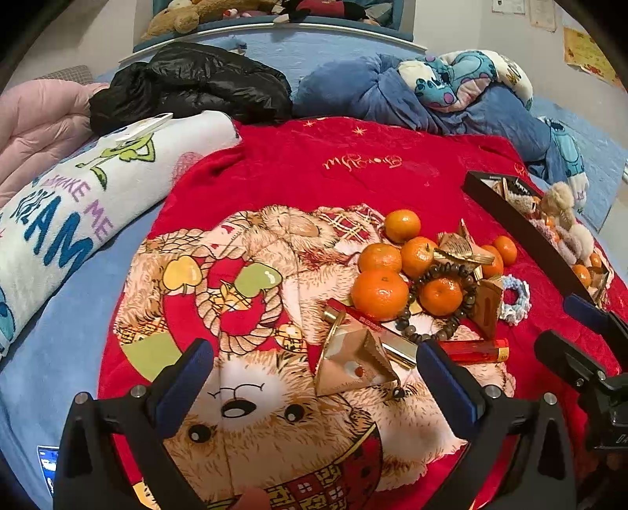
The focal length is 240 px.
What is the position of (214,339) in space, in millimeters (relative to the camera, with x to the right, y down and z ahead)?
(-68, 48, 148)

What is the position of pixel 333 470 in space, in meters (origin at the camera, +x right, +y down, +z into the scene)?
(0.011, 0.110, 0.096)

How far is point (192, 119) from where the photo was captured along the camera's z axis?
1.018ft

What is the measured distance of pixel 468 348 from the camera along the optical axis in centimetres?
15.1

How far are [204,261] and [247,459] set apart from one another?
0.484 feet

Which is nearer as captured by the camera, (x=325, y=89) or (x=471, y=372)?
(x=471, y=372)

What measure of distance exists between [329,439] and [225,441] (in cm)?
6.0

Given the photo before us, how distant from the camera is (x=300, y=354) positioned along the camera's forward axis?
0.502ft

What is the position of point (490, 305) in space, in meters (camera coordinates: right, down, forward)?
(0.143, 0.029, 0.155)

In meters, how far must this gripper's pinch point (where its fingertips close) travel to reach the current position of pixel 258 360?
0.048

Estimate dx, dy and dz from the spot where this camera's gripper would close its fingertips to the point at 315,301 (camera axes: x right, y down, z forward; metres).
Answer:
(0.001, -0.010, 0.054)

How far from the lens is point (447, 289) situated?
0.173 meters

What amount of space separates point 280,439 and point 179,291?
0.406ft

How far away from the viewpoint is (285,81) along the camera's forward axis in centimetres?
76.7

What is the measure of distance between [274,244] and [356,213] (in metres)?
0.111

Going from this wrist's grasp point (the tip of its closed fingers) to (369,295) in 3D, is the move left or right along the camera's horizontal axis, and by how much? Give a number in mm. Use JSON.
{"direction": "right", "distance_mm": 40}

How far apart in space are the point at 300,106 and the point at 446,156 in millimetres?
477

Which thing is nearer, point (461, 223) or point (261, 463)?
point (261, 463)

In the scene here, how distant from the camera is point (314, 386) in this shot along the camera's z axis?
0.136 m

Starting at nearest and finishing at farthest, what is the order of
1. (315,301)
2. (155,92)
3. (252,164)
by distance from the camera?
1. (315,301)
2. (252,164)
3. (155,92)

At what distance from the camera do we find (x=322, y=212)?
0.273m

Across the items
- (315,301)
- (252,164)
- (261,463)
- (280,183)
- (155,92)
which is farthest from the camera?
(155,92)

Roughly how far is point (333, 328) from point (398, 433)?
0.080 meters

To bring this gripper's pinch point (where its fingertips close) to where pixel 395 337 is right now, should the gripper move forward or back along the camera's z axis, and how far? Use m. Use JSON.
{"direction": "forward", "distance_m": 0.030}

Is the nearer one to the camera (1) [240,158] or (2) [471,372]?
(2) [471,372]

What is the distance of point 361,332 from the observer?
117mm

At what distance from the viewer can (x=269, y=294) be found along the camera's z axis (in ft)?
0.598
